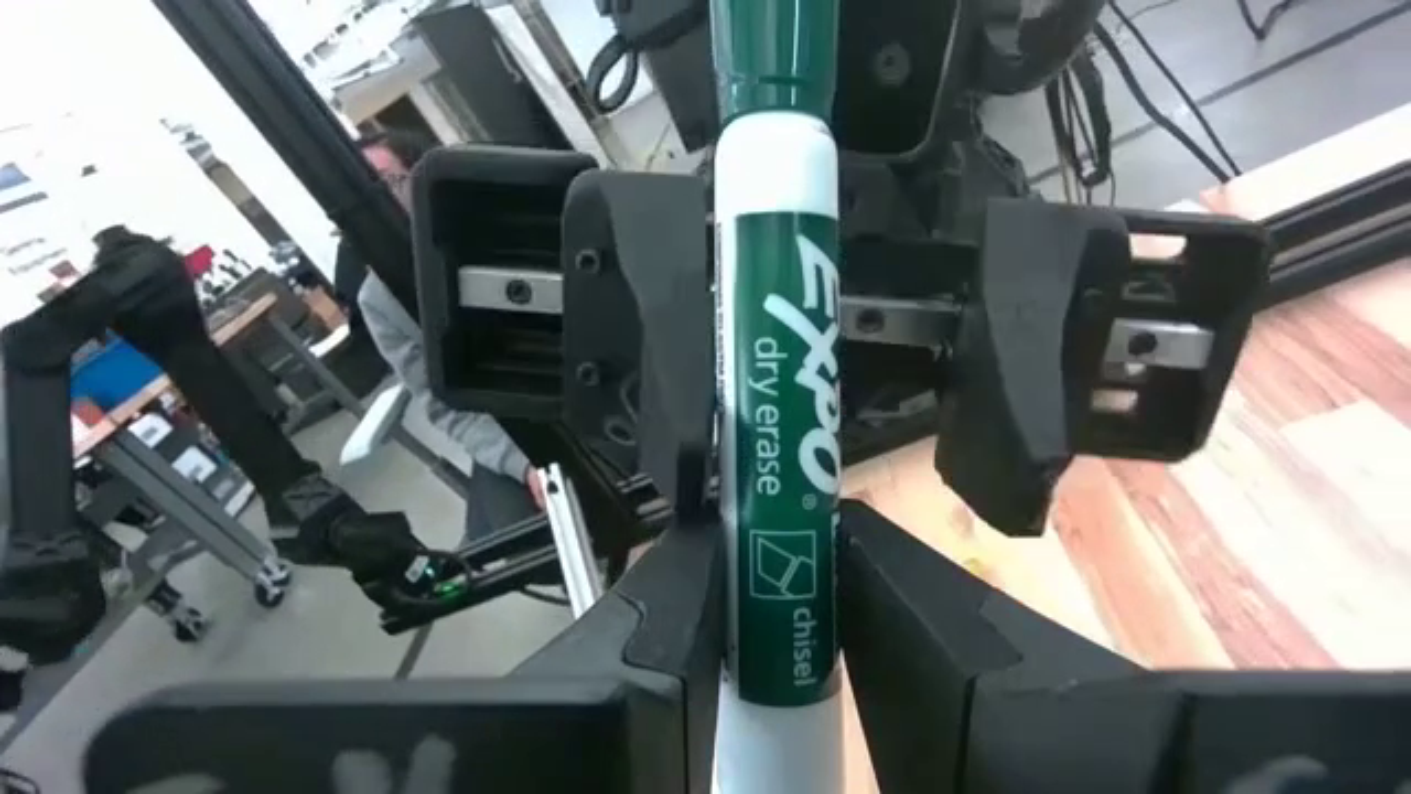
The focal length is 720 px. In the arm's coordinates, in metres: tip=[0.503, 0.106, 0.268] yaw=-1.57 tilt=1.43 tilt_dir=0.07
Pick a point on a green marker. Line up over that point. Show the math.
Green marker: at (770, 442)
Where the gripper would land: (776, 523)
Error right in the image ≈ 0.007 m
Error up in the image ≈ -0.010 m, after correcting for the viewing angle (in raw pixels, the point is above the landing spot)
Image right, in the arm's axes = (cos(yaw), sin(yaw)) = (cos(-1.57), sin(-1.57)) = (0.001, -1.000)
Image up, in the arm's axes = (-sin(yaw), cos(yaw)) = (1.000, 0.001)
Move = error right · image right + error up · image up = 0.007 · (0.001, -1.000) + (-0.010) · (1.000, 0.001) = (-0.010, -0.007) m
Goal = tip + move = (0.503, 0.106) + (-0.010, -0.007) = (0.493, 0.099) m
Distance to move = √((-0.010)² + (-0.007)²) = 0.012 m
Lined up already (within 0.02 m)? 0.012 < 0.02, so yes
